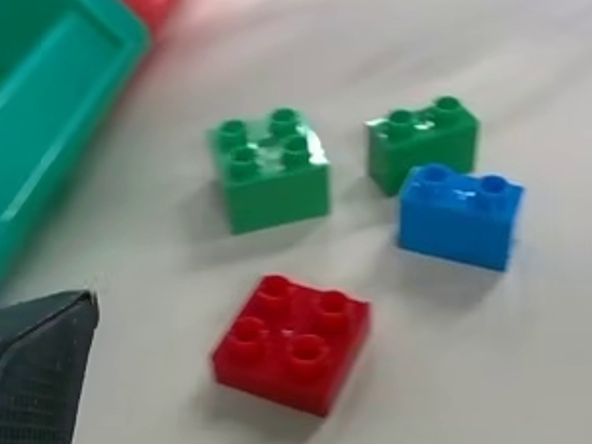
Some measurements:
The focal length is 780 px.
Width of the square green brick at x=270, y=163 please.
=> Approx. 3.2 cm
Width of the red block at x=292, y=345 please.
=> Approx. 3.1 cm
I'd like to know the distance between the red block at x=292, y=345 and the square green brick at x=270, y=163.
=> Approx. 7.0 cm
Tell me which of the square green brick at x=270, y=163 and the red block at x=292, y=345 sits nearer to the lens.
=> The red block
